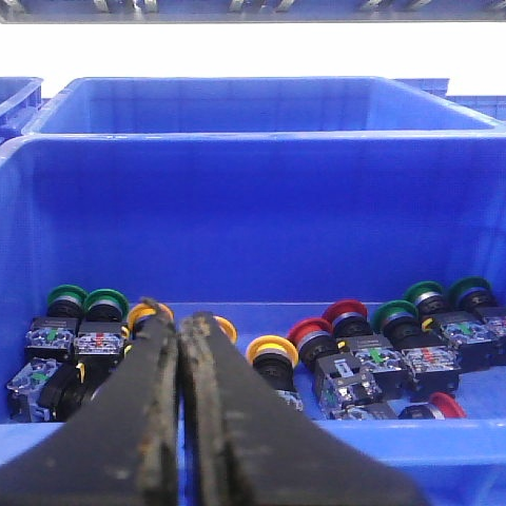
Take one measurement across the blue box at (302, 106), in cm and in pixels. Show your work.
True size ≈ 42.2 cm
Edge pixels: (44, 106), (454, 106)
Apparent size = 454 − 44 = 410 px
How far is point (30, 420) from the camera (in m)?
0.342
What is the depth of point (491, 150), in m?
0.423
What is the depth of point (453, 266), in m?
0.464
